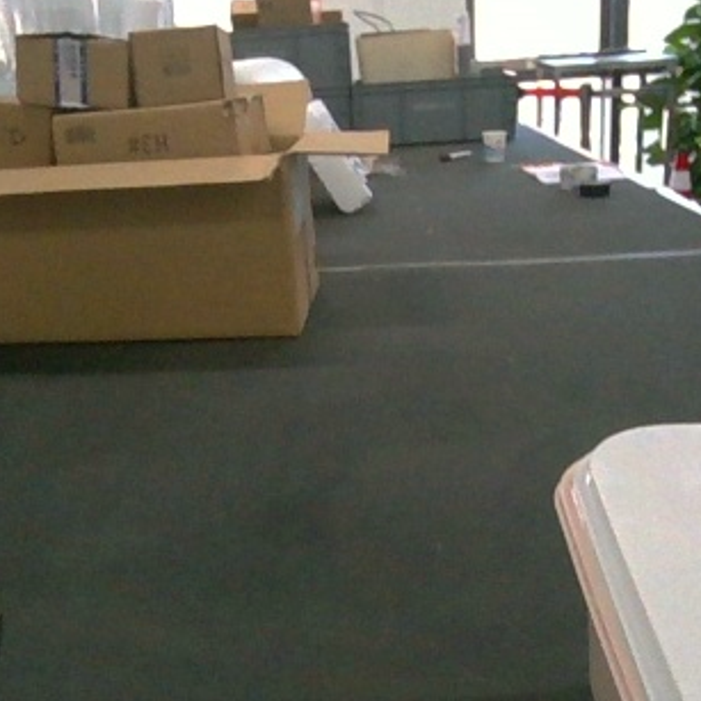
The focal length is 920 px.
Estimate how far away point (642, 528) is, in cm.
43.1
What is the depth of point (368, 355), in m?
1.176
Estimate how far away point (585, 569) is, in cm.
43.5
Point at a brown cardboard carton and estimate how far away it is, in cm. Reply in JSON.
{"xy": [10, 129], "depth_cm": 125.8}
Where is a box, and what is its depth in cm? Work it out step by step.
Pixel: (65, 71)
Edge pixels: (17, 71), (129, 71)
Apparent size = 129 − 17 = 112 px
Real size ≈ 14.8 cm
Distance from the camera = focal length × real size ÷ apparent size = 920 × 14.8 ÷ 112 = 121.6 cm
